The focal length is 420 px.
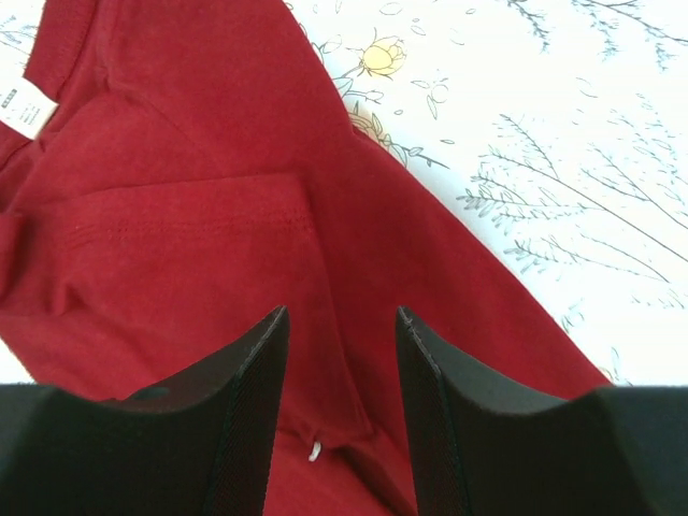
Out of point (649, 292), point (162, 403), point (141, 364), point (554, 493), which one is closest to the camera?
point (554, 493)

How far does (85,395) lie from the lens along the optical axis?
0.237 metres

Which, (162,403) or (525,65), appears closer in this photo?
(162,403)

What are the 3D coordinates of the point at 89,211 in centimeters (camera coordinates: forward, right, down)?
(19.4, -11.8, -2.4)

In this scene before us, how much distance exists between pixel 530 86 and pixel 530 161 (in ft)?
0.098

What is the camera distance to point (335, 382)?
0.587 feet

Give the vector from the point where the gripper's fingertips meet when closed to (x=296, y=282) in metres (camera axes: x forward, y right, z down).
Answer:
(0.031, -0.019, -0.011)

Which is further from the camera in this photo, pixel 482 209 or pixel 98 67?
pixel 98 67

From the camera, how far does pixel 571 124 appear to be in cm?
16.7

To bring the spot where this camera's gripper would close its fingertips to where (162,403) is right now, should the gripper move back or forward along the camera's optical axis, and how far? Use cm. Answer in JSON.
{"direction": "back", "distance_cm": 8.4}

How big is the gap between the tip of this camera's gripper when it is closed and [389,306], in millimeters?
38

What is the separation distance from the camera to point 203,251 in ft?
0.616

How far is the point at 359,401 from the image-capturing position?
18.1 centimetres

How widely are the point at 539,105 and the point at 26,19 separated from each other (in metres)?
0.266

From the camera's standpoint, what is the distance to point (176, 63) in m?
0.187

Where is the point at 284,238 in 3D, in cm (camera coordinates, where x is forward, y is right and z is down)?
(18.0, -2.6, -1.0)

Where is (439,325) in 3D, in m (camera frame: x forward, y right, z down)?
(0.179, 0.040, 0.026)

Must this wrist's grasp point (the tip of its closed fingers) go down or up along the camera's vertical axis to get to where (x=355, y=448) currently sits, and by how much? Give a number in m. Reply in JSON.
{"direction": "down", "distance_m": 0.061}

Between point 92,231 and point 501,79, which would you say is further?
point 92,231

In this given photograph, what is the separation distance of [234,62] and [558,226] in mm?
154

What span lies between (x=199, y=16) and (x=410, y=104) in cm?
10.1

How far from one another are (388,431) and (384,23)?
17.6cm

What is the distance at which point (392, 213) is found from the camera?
176 millimetres

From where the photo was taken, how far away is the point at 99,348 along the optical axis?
0.230 meters

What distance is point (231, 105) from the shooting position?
185 mm

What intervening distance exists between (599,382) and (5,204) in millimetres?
308

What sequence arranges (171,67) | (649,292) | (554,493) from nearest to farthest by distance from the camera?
(554,493), (649,292), (171,67)
